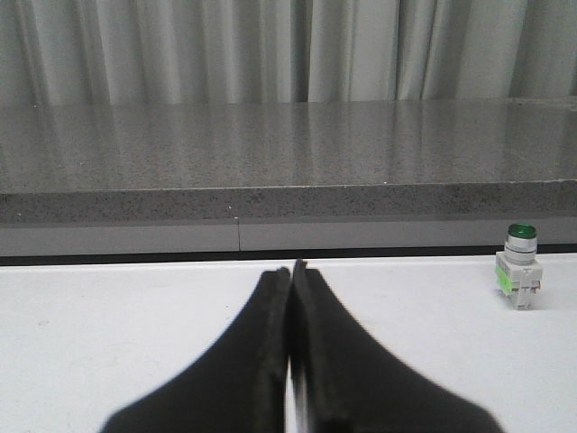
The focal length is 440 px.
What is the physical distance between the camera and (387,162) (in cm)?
58.9

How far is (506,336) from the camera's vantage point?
402 mm

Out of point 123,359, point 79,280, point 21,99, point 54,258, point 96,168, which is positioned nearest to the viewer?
point 123,359

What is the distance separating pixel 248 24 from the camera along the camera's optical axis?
108.8 centimetres

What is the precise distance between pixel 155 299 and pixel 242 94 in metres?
0.755

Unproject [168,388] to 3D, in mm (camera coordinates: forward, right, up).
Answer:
(65, -18, -28)

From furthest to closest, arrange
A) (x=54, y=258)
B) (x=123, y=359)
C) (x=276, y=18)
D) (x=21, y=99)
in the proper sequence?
(x=21, y=99), (x=276, y=18), (x=54, y=258), (x=123, y=359)

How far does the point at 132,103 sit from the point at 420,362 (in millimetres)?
999

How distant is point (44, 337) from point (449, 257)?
1.461 ft

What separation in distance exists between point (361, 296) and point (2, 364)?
0.337 m

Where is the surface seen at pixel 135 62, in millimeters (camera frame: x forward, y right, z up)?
(1119, -386, 336)

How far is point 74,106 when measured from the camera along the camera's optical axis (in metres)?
1.100

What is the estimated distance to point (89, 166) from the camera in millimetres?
607

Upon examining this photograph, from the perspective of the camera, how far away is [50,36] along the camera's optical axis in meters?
1.072

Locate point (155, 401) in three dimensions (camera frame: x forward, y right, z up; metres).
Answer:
(0.061, -0.018, -0.028)

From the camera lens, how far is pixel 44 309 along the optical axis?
0.456 meters

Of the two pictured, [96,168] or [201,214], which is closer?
[201,214]

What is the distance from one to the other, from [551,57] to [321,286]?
129.9 cm

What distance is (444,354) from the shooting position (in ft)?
1.260

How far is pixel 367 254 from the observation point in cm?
55.6

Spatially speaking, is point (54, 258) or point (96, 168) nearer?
point (54, 258)

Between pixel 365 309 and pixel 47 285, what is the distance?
352 millimetres

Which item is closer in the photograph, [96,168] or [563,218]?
[563,218]
